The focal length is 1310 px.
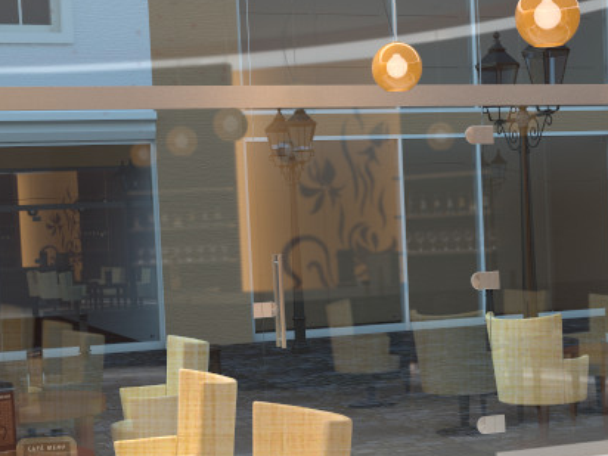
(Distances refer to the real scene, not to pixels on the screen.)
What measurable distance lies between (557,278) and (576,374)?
701mm

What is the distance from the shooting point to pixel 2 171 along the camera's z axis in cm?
795

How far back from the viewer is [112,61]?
26.9 feet

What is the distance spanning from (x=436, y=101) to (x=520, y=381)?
79.9 inches

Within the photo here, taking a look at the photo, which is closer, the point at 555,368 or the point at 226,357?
the point at 226,357

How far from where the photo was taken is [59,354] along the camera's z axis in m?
8.04

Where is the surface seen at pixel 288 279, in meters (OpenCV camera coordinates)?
(-0.10, 0.34, 8.52)

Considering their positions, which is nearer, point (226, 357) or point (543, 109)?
point (226, 357)

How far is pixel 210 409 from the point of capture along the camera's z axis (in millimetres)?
6094

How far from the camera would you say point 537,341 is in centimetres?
910

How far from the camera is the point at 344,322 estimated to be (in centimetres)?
864

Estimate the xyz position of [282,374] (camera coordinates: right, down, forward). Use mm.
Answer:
(-138, 952, 8493)

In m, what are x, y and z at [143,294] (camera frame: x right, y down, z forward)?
(-1.00, 0.42, 8.22)

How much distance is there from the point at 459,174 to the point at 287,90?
4.41 feet

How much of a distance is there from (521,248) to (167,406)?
270cm

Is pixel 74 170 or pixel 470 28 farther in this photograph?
pixel 470 28

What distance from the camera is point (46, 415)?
8.01 m

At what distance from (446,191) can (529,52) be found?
1157 millimetres

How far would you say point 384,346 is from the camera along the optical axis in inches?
344

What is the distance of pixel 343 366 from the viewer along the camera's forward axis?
28.3ft

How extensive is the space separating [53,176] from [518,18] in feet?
10.8
